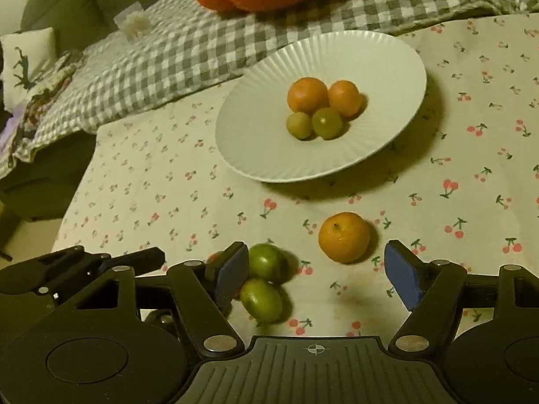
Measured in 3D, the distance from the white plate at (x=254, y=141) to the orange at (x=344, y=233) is 0.142 m.
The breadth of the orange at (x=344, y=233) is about 0.036 m.
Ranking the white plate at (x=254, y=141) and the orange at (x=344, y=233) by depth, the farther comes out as the white plate.
